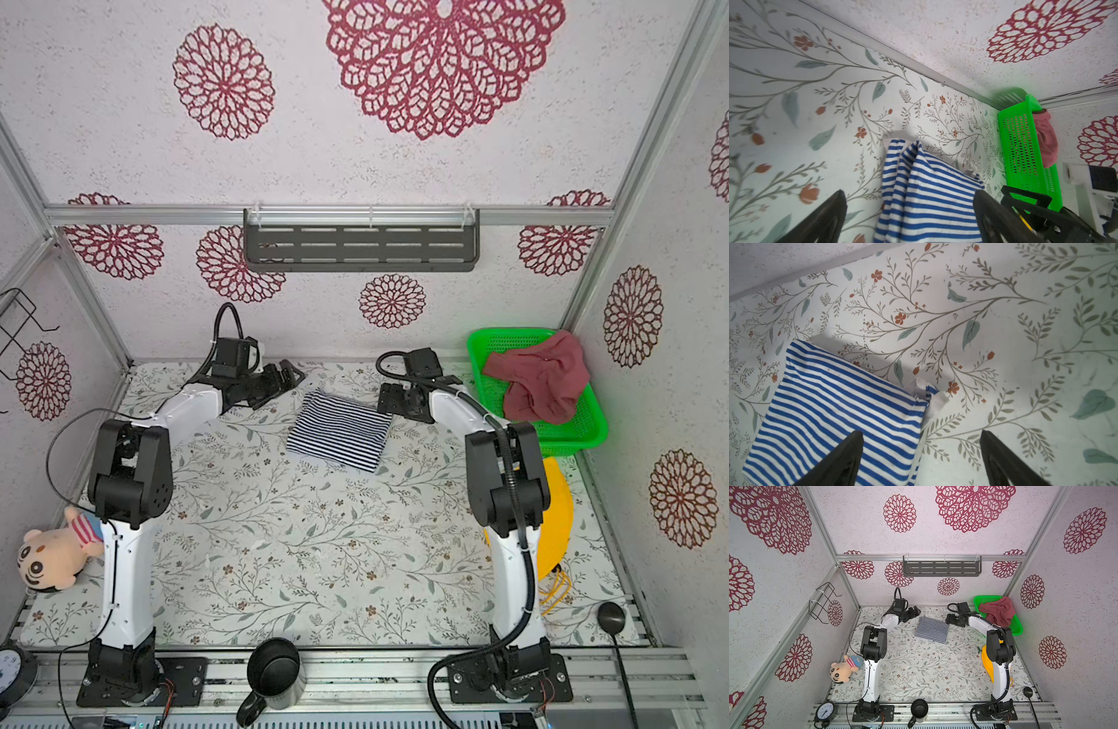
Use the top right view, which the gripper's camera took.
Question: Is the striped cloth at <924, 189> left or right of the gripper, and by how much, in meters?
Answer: Right 0.013 m.

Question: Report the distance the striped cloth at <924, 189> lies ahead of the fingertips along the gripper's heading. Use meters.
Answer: 0.060 m.

